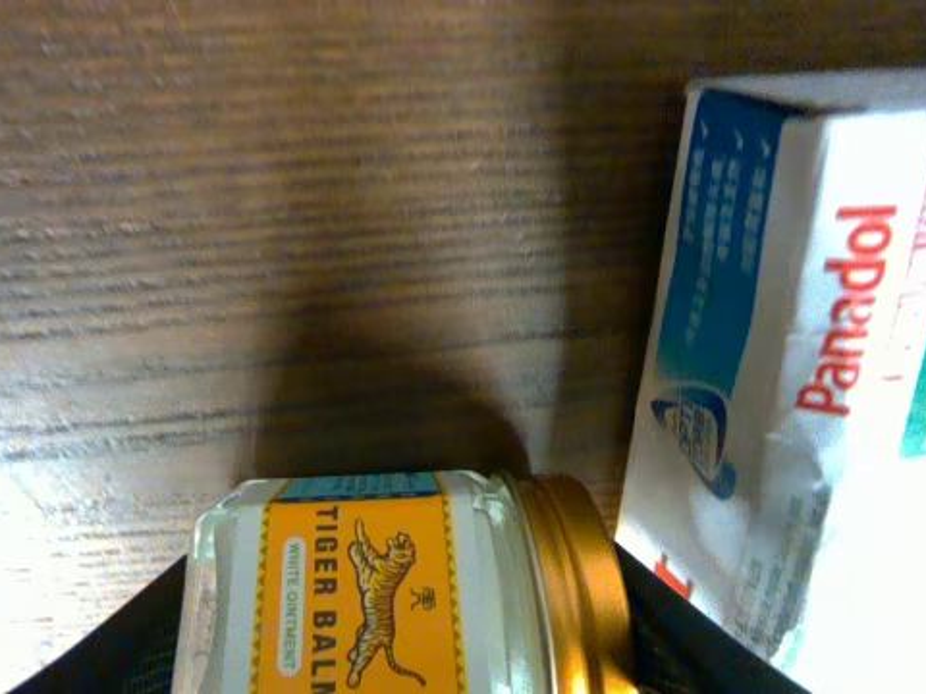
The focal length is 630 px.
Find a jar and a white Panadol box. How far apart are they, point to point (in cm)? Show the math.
Jar: at (417, 581), depth ≈ 7.1 cm
White Panadol box: at (824, 504), depth ≈ 6.9 cm
Offset across the image ≈ 4.6 cm
Depth offset = 7.1 − 6.9 = 0.2 cm
Straight-line distance = √(offset across the image² + depth offset²) = √(4.6² + 0.2²) = 4.6 cm
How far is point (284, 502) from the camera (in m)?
0.077
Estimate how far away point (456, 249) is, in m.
0.084
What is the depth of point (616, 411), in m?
0.098
